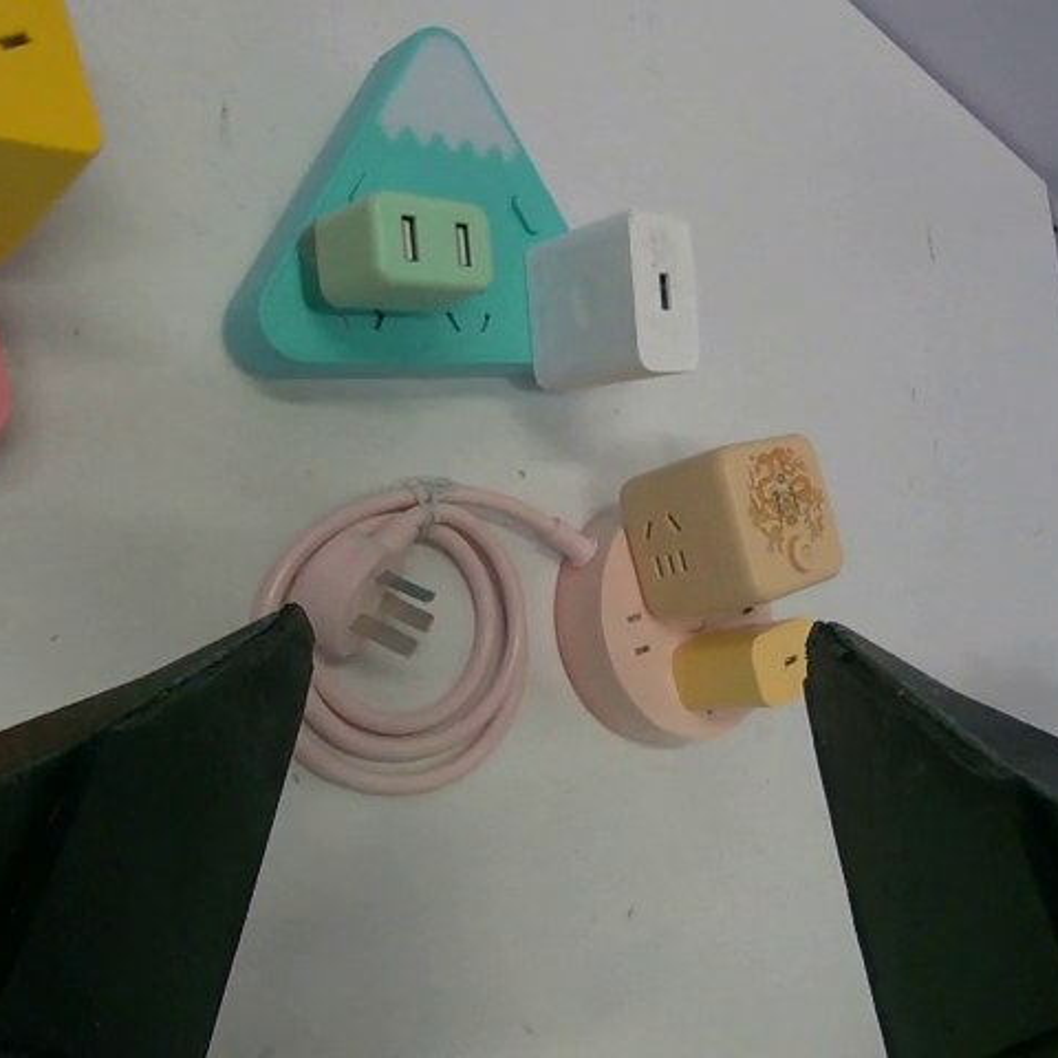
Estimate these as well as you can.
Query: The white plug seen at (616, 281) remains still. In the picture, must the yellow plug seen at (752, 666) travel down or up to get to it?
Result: up
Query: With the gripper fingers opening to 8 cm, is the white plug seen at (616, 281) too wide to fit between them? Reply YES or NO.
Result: NO
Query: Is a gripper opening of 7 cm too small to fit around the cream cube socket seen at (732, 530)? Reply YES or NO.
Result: NO
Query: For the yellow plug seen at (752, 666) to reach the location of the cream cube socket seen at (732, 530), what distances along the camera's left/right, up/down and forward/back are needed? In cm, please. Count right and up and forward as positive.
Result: (-1.0, 4.9, -1.5)
